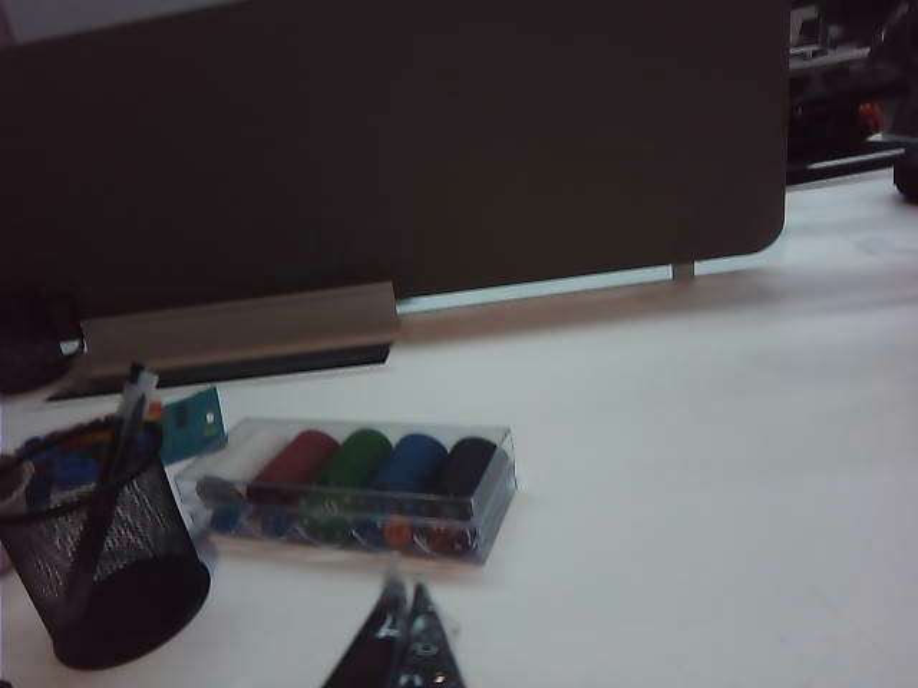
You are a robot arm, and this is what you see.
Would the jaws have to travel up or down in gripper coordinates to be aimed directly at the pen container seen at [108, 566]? down
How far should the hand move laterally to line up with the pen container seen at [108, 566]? left 0.171 m
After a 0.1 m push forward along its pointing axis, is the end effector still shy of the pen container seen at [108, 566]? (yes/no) yes
